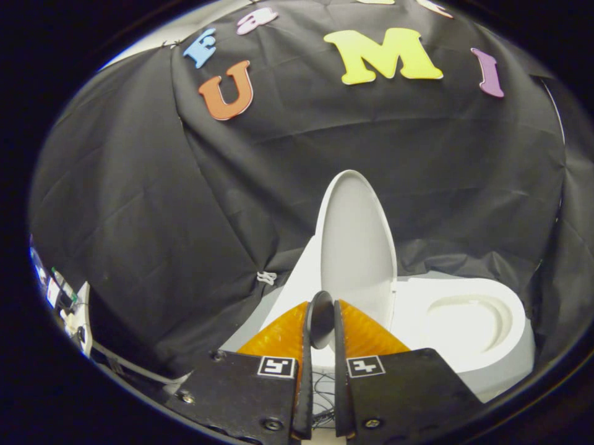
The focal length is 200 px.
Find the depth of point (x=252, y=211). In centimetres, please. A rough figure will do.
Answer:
119cm.
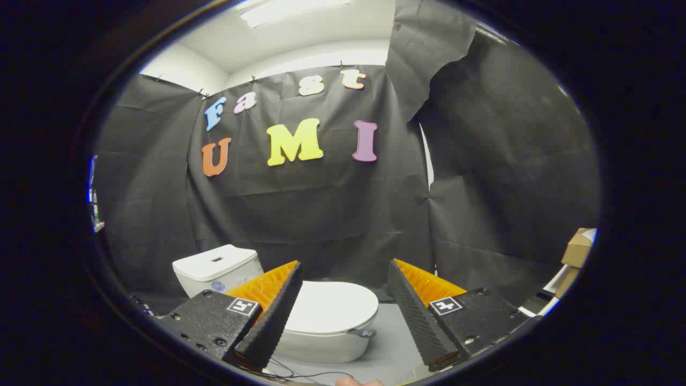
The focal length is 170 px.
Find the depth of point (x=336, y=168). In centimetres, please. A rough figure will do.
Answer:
110cm.
